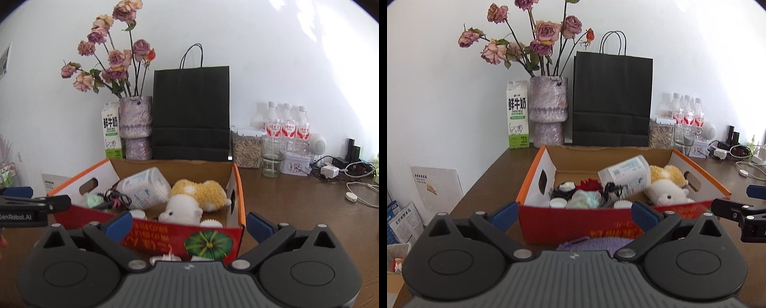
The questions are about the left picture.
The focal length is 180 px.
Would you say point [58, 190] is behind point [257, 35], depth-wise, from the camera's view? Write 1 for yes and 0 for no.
0
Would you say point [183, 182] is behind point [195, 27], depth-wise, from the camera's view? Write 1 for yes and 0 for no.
0
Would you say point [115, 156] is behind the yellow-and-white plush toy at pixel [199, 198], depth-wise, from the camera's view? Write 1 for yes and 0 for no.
1
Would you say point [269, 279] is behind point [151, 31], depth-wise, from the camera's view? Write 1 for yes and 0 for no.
0
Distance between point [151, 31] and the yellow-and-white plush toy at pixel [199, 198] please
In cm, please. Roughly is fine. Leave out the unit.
68
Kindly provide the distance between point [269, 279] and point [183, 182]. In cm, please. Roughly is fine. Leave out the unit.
28
